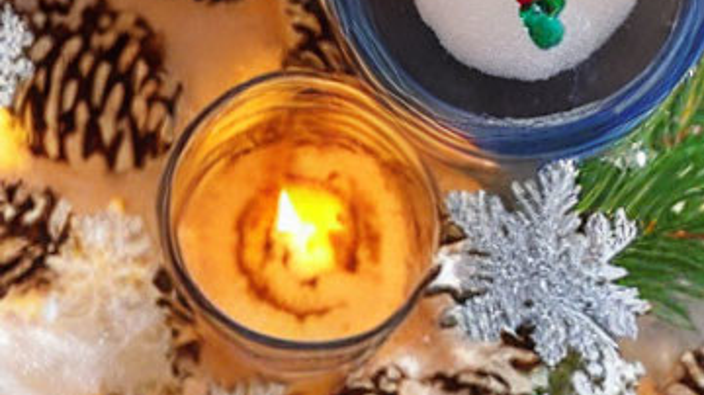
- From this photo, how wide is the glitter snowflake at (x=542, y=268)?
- 0.050 m
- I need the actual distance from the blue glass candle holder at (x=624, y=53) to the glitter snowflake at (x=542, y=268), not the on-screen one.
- 0.052 m
